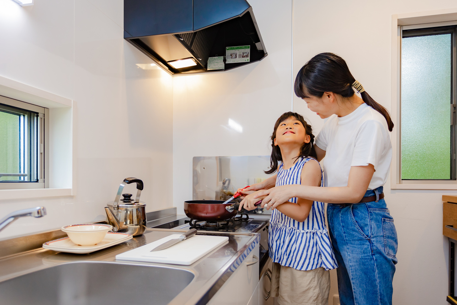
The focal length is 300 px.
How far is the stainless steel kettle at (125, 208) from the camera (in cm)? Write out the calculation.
Edges: (132, 177), (132, 235)
Physical size parallel to the image plane ~ 20.2 cm
Apparent size = 235 - 177 = 58 px
Distance from the camera = focal length * physical size / apparent size = 300 * 20.2 / 58 = 104.5 cm
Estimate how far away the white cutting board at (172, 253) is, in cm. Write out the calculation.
Edges: (115, 258), (228, 238)
Physical size parallel to the image plane ~ 30.0 cm
Apparent size = sqrt((228 - 115)**2 + (258 - 238)**2) = 115 px
Distance from the camera = focal length * physical size / apparent size = 300 * 30.0 / 115 = 78.3 cm
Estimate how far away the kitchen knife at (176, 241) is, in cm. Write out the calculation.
Edges: (153, 251), (196, 229)
Physical size parallel to the image plane ~ 14.6 cm
Apparent size = sqrt((196 - 153)**2 + (251 - 229)**2) = 48 px
Distance from the camera = focal length * physical size / apparent size = 300 * 14.6 / 48 = 91.2 cm
